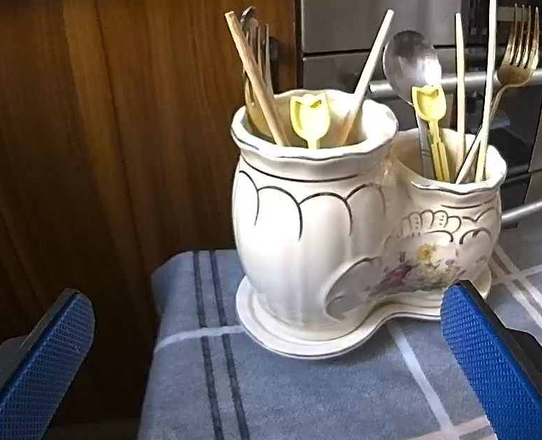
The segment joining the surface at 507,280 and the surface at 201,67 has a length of 33.2 centimeters.
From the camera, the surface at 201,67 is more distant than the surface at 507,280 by 6.2 centimeters.
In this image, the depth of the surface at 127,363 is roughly 57.3 centimeters.
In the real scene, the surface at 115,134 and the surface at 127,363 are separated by 34.3 centimeters, point to point.
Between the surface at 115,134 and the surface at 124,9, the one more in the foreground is the surface at 124,9.
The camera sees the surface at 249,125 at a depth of 22.4 centimeters.
